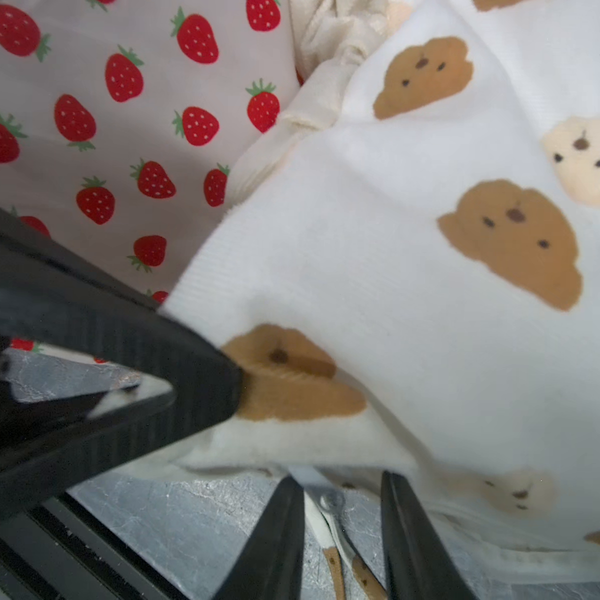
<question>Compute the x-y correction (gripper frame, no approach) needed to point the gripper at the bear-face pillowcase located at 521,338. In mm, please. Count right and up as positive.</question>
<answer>+47, +39</answer>
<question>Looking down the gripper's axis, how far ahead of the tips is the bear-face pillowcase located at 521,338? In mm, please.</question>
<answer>14</answer>
